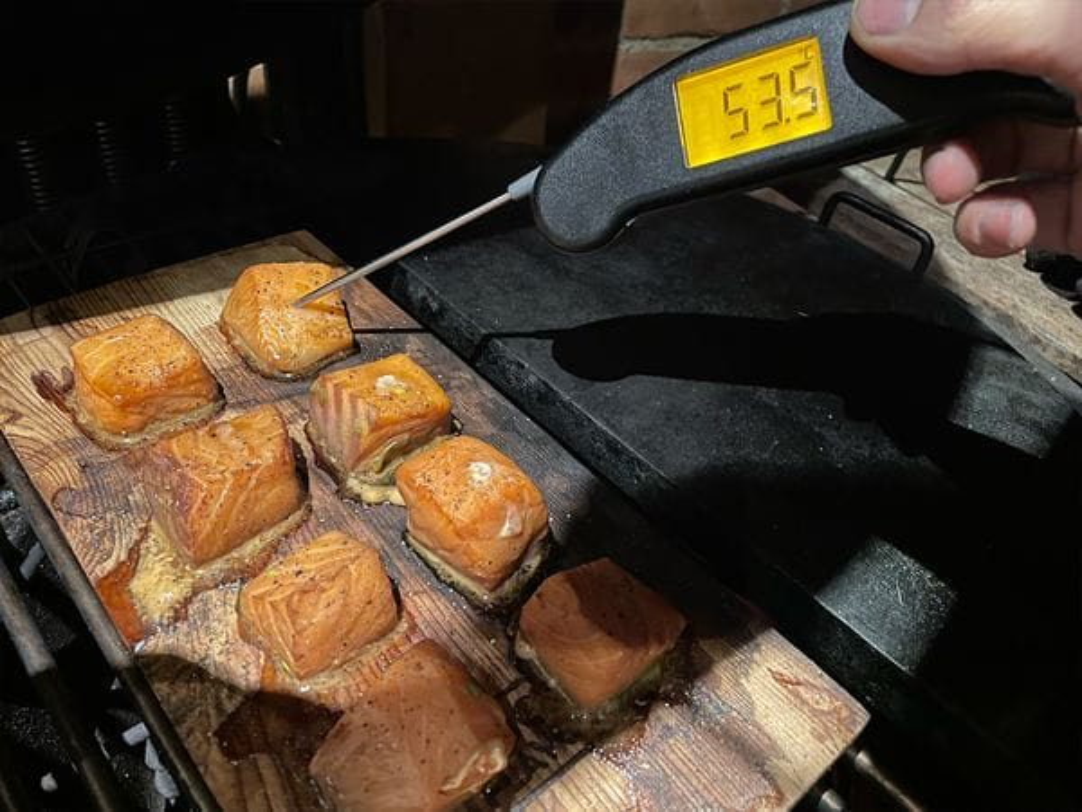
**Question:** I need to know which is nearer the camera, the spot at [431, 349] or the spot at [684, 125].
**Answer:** The spot at [684, 125].

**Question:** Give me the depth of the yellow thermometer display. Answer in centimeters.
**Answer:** 29.3 cm.

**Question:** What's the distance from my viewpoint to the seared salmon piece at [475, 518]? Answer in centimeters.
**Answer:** 31.4 cm.

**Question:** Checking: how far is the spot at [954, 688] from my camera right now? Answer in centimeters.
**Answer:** 29.5 cm.

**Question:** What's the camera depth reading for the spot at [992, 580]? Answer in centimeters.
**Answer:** 31.6 cm.

